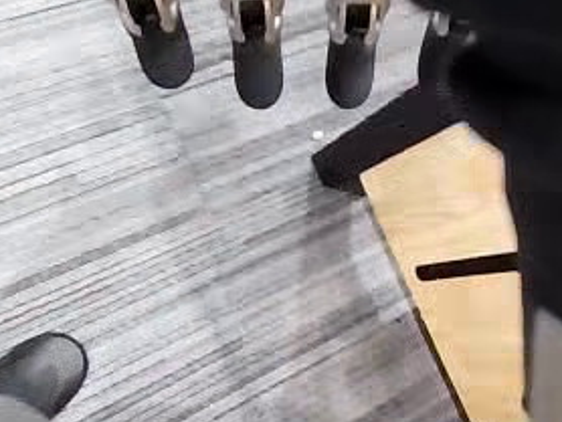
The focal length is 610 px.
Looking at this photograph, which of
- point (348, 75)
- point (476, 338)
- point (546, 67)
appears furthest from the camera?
point (476, 338)

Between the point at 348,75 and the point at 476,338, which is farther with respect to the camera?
the point at 476,338

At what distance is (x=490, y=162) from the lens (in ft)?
1.29

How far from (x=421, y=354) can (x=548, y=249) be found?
0.61m

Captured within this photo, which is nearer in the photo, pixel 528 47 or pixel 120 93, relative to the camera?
pixel 528 47

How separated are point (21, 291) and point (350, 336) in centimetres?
31.5

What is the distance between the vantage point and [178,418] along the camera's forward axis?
0.57 metres

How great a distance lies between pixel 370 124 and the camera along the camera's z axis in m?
0.50

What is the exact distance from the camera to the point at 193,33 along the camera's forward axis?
2.093 ft

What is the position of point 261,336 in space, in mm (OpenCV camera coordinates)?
(-18, 125, 601)

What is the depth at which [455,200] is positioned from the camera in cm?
45.2

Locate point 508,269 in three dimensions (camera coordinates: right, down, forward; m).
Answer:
(0.164, 0.042, 0.426)

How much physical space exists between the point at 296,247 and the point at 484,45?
56.5 cm

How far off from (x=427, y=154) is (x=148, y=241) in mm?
279

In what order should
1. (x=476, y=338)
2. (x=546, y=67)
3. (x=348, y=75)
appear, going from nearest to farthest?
1. (x=546, y=67)
2. (x=348, y=75)
3. (x=476, y=338)

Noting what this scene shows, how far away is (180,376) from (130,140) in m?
0.23

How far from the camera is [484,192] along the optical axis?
0.42 meters

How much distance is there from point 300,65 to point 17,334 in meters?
0.38

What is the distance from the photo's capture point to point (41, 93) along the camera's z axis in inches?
23.11

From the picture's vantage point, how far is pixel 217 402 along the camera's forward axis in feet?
1.90

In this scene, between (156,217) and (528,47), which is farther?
(156,217)

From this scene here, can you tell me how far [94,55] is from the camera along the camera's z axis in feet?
1.99

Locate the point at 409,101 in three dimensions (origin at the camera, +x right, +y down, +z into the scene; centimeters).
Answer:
(9.4, -7.9, 44.4)
